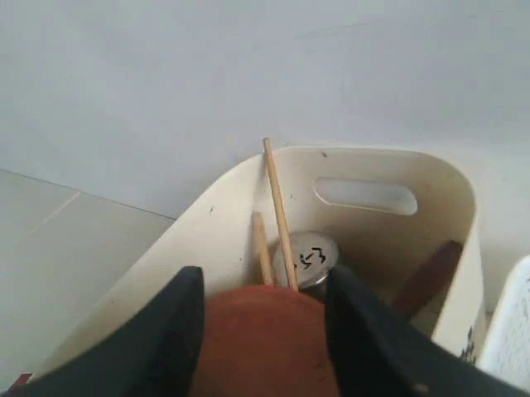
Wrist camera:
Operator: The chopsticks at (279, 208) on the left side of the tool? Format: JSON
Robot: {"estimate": false}
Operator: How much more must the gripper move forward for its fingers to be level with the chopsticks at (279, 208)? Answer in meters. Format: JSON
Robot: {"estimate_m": 0.157}
